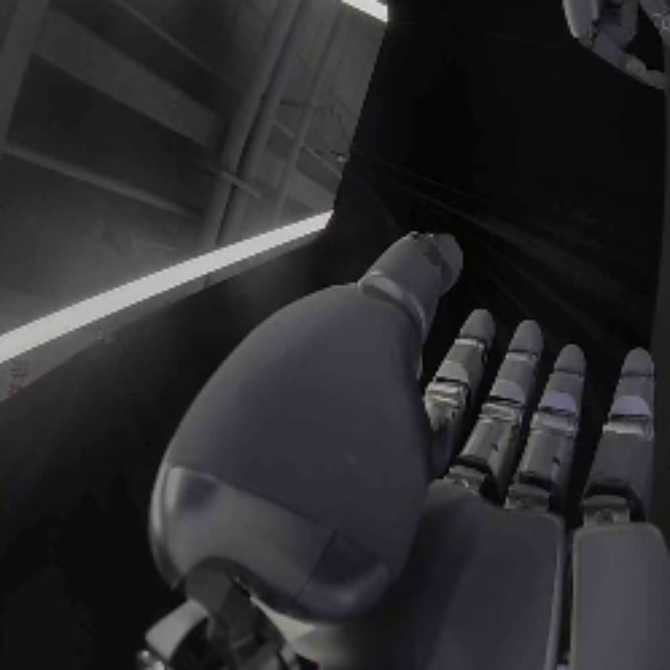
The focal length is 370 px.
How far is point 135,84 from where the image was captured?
5.796 ft

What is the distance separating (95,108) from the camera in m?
1.658

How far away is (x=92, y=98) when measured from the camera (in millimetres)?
1622

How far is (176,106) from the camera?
203.0 centimetres
